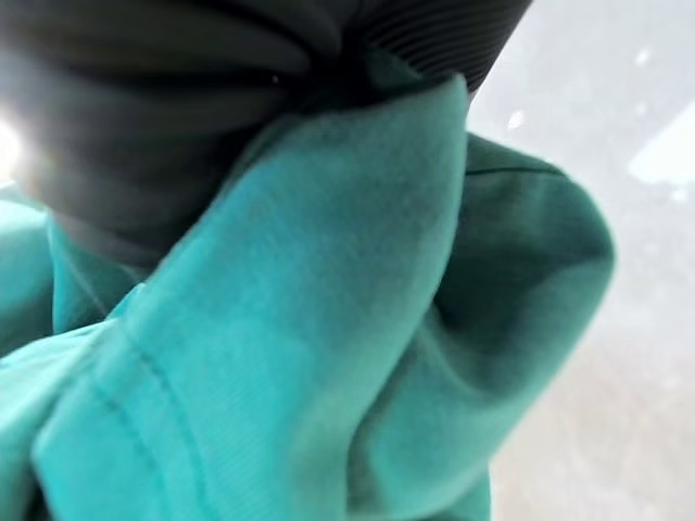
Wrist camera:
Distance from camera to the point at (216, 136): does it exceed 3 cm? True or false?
True
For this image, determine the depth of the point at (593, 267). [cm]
6.9 cm
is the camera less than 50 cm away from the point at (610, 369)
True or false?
True
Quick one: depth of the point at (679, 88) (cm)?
25.1 cm
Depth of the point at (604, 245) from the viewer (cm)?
7.0 cm
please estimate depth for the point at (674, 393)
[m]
0.227 m
